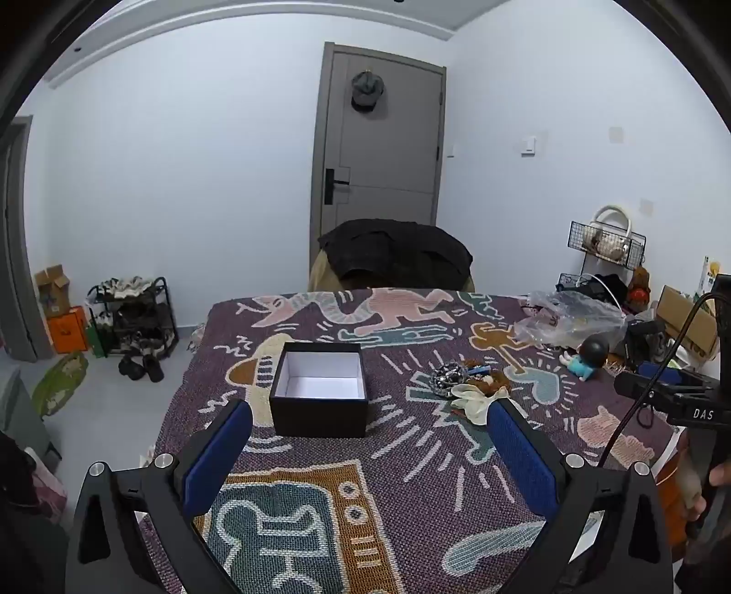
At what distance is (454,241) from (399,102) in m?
1.336

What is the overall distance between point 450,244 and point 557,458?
893mm

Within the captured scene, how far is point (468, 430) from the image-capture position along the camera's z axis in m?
0.320

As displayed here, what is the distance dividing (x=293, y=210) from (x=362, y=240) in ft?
3.419

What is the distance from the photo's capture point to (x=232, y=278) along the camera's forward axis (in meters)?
1.720

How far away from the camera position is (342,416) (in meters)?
0.288

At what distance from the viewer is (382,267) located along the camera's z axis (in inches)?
32.71

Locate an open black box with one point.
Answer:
[319,395]

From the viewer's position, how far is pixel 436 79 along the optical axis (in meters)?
1.445

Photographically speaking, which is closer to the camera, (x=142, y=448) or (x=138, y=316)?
(x=142, y=448)

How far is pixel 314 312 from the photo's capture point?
593 millimetres

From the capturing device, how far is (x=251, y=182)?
149.9 cm

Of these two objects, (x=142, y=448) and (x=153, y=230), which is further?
(x=153, y=230)

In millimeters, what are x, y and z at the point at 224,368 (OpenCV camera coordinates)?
(-225, 78, 395)

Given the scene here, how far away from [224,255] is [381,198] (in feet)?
3.654

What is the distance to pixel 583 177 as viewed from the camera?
0.763 meters

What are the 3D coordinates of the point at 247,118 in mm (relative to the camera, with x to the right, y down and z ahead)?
(-746, -1233, 1300)

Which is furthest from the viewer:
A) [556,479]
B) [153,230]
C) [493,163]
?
[153,230]
